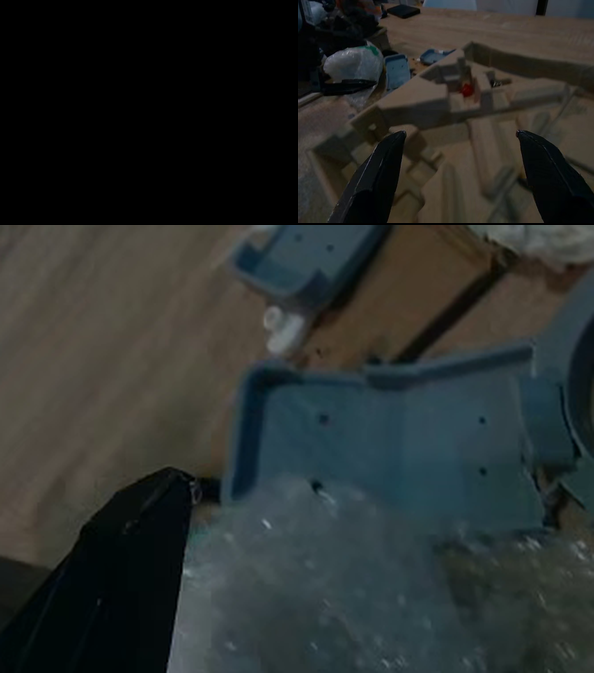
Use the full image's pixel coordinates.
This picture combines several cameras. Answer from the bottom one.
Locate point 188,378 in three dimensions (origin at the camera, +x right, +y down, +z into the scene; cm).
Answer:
(-4.1, -2.7, 27.9)

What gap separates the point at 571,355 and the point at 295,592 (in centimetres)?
8.1

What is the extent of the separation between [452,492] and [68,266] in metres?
0.291

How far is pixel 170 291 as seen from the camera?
12.13 inches

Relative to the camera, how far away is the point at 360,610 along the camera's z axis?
0.466 ft

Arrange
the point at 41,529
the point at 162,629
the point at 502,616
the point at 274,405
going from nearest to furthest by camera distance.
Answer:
the point at 162,629, the point at 502,616, the point at 274,405, the point at 41,529

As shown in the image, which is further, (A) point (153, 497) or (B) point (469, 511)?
(B) point (469, 511)

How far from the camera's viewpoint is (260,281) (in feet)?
0.758

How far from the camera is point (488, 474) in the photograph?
0.167m

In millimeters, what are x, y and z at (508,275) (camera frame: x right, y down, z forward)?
(57, -47, 191)

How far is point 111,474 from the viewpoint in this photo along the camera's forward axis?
29.4 centimetres

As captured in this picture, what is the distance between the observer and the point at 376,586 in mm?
146

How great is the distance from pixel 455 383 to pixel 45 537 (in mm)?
203

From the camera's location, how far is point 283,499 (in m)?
0.165

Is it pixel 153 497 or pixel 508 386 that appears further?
pixel 508 386

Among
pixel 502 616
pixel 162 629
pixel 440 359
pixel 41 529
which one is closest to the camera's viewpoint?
pixel 162 629

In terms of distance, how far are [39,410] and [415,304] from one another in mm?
219

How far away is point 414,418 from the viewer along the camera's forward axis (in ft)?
0.613

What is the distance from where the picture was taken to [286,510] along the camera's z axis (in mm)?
161

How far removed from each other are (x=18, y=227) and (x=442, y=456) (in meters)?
0.384

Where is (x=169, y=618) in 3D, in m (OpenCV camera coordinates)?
(-0.016, 0.022, 0.097)

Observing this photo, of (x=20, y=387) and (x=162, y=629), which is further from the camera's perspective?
(x=20, y=387)

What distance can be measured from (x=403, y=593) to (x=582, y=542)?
0.041 metres
